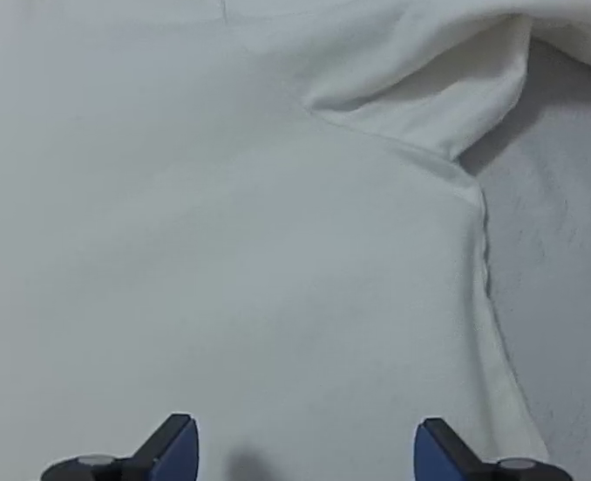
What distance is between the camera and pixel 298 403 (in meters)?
0.185

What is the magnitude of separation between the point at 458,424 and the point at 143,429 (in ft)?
0.312

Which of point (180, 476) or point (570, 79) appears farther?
point (570, 79)

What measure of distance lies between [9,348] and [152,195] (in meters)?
0.077

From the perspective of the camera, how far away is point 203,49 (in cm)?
26.0

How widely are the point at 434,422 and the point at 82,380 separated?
128 millimetres

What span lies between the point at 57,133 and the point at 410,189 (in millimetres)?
151

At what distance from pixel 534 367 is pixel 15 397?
171 millimetres

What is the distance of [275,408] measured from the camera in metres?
0.186

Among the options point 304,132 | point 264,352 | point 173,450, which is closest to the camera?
point 173,450

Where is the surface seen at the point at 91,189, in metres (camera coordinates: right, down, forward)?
(-0.078, -0.020, 0.242)

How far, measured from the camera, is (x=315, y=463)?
17.6cm

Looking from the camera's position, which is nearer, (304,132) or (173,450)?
(173,450)

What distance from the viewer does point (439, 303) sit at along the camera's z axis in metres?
0.188

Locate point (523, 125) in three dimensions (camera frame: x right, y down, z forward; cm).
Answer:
(7.8, -4.0, 21.4)

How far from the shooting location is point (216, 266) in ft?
0.696

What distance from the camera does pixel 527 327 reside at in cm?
18.2

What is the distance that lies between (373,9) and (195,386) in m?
0.136

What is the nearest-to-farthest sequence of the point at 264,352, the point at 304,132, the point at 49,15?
the point at 264,352
the point at 304,132
the point at 49,15

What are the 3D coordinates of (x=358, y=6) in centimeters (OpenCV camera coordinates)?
(2.1, -8.1, 21.6)

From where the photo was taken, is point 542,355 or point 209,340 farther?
point 209,340

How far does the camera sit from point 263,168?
0.224 m

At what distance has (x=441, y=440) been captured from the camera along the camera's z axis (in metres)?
0.115
